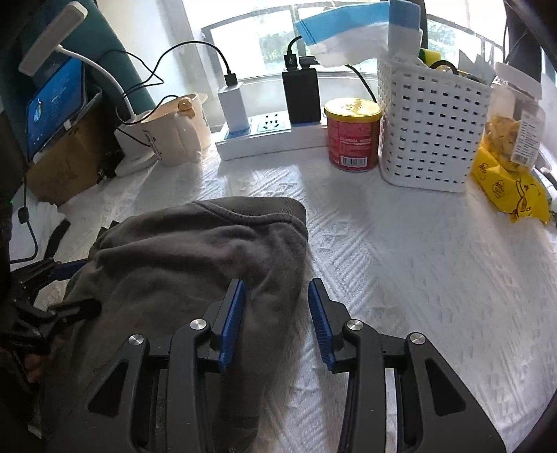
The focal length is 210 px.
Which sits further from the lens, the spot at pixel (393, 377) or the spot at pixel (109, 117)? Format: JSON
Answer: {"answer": "spot at pixel (109, 117)"}
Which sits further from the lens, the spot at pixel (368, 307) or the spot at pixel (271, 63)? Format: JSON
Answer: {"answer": "spot at pixel (271, 63)"}
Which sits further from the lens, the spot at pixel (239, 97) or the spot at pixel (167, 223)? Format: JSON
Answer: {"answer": "spot at pixel (239, 97)"}
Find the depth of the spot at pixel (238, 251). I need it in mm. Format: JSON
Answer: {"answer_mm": 135}
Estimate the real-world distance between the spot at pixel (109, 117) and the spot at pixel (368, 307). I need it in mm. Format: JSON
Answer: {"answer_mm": 503}
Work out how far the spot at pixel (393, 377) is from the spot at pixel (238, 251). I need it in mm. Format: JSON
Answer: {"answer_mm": 125}
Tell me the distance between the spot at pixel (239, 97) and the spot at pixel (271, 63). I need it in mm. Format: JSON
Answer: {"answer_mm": 1677}
